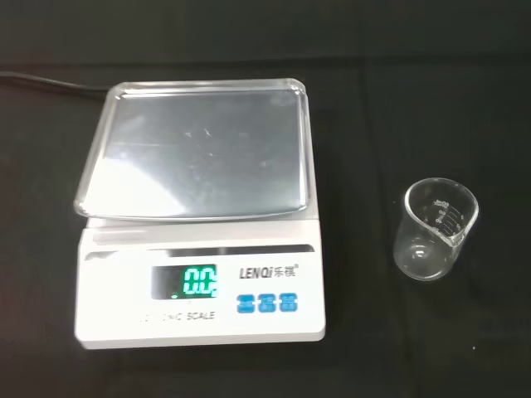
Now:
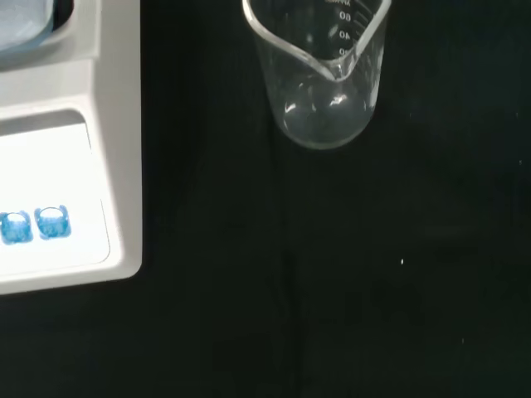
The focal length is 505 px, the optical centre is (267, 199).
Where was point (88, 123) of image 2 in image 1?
[316, 252]
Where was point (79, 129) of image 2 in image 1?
[310, 255]
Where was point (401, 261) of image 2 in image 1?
[472, 347]
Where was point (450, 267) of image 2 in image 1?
[500, 353]
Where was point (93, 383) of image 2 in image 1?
out of view
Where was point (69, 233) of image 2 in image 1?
[296, 309]
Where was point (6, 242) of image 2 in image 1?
[260, 311]
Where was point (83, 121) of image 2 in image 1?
[313, 251]
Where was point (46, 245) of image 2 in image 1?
[283, 315]
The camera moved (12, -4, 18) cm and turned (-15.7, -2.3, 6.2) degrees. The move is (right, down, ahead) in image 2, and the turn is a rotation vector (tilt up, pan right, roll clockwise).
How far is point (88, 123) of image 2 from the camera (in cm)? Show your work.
In image 1: (316, 252)
Lens distortion: small
Corrected for the turn = (316, 252) rotated by (15.7, 2.3, -6.2) degrees = (335, 106)
Disparity in x = 335 - 88 = 247 px
Pixels from centre = 335 - 267 = 68 px
Depth = (focal length · move right - pixels from centre · move ahead) / disparity = (505 · 12 - 68 · 18) / 247 = (6060 - 1224) / 247 = 4836 / 247 = 19.6 cm
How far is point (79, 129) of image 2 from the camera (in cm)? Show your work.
In image 1: (310, 255)
Lens distortion: small
Corrected for the turn = (310, 255) rotated by (15.7, 2.3, -6.2) degrees = (329, 110)
Disparity in x = 329 - 79 = 250 px
Pixels from centre = 329 - 267 = 62 px
Depth = (focal length · move right - pixels from centre · move ahead) / disparity = (505 · 12 - 62 · 18) / 250 = (6060 - 1116) / 250 = 4944 / 250 = 19.8 cm
